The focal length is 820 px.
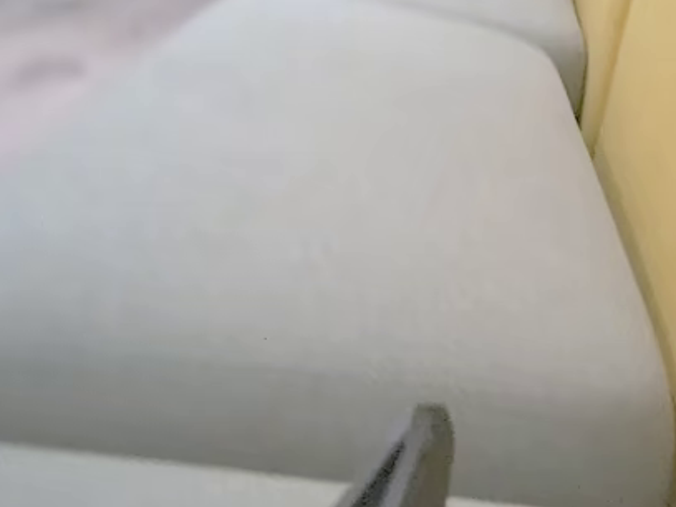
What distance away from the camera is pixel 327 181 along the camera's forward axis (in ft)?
2.48

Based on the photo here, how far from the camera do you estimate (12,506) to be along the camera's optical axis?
0.40m

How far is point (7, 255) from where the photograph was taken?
0.63 meters

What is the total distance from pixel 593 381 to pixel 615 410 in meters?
0.03

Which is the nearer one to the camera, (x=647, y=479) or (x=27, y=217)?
(x=647, y=479)

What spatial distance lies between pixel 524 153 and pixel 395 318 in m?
0.40

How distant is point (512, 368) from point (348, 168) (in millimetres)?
286

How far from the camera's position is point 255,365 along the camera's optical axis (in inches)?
22.35

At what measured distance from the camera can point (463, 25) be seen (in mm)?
1449

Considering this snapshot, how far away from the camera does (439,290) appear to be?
62.6cm

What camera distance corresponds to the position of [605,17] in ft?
5.11

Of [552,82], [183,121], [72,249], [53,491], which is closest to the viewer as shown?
[53,491]

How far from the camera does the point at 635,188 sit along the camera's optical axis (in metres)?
1.00

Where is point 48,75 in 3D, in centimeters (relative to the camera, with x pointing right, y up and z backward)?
(-56.9, 35.9, -201.1)

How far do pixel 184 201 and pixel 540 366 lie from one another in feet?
0.99

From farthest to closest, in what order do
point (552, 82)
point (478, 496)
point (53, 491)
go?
1. point (552, 82)
2. point (478, 496)
3. point (53, 491)

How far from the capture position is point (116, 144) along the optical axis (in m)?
0.80

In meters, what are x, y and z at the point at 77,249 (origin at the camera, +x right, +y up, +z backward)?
(-0.168, 0.000, -0.636)

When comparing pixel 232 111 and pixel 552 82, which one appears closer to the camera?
pixel 232 111

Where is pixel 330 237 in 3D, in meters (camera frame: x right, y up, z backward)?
(-0.004, 0.011, -0.666)

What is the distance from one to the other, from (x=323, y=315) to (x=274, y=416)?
0.08 m

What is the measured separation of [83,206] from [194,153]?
0.12 meters
